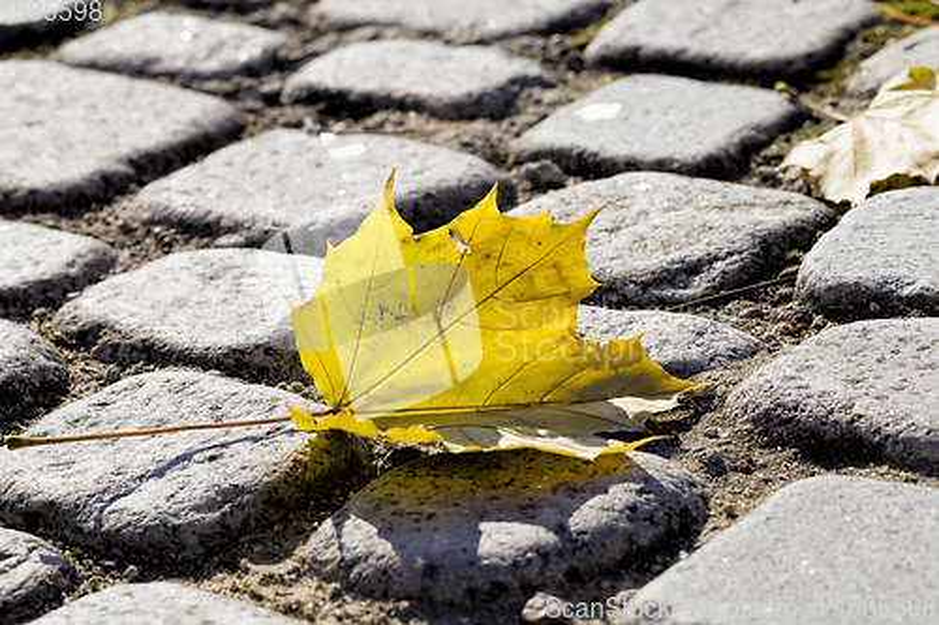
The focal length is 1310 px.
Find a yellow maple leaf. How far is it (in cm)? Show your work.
Pixel: (472, 338)
Edges: (292, 304), (690, 387)
Size in the image = √((690 - 292)² + (387 - 304)²) = 407 px
Real size ≈ 11.9 cm
Distance from the camera = focal length × real size / size in the image = 1310 × 11.9 / 407 = 38.3 cm
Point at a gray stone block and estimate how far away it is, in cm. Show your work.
Pixel: (502, 526)
Edges: (299, 552), (705, 496)
Size in the image = √((705 - 299)² + (552 - 496)²) = 410 px
Real size ≈ 11.1 cm
Distance from the camera = focal length × real size / size in the image = 1310 × 11.1 / 410 = 35.5 cm
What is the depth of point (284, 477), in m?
0.379
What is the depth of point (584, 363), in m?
0.383
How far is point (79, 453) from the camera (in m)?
0.396
